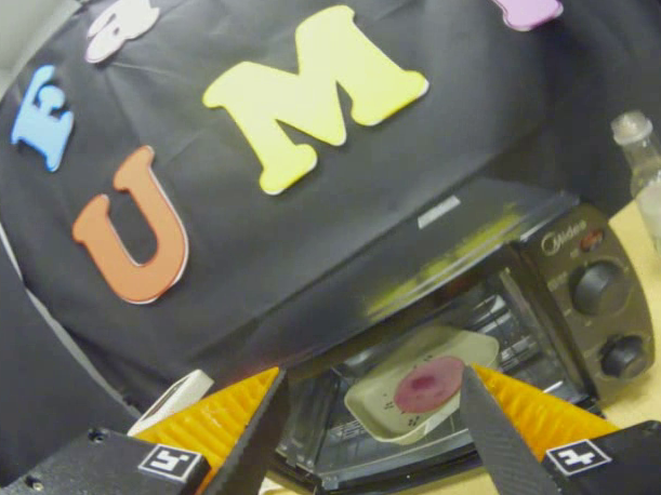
Q: Work out how much farther the spot at pixel (162,144) lies from the camera than the spot at pixel (514,410) does. Answer in a sentence.
A: It's 19.3 inches farther away.
Q: Which lies at a shorter distance from the camera: the spot at pixel (243,150) or the spot at pixel (599,298)? Answer in a sentence.
A: The spot at pixel (599,298) is closer.
Q: Depth reading at the spot at pixel (346,433)? Tell me briefly.
A: Somewhere near 13.4 inches.
Q: What's the z-distance of the spot at pixel (533,163) from the camera? Tell me briefly.
A: Around 19.3 inches.
Q: depth from camera for the spot at pixel (197,261)
Answer in a sentence.
A: The spot at pixel (197,261) sits about 24.7 inches away.
Q: Work out how far the spot at pixel (514,410) is from the spot at pixel (243,150). Tell me briefly.
A: Just about 22.8 inches.
Q: Can you measure the spot at pixel (162,144) to the spot at pixel (197,261)? Answer in a sentence.
A: That's roughly 10.4 inches.
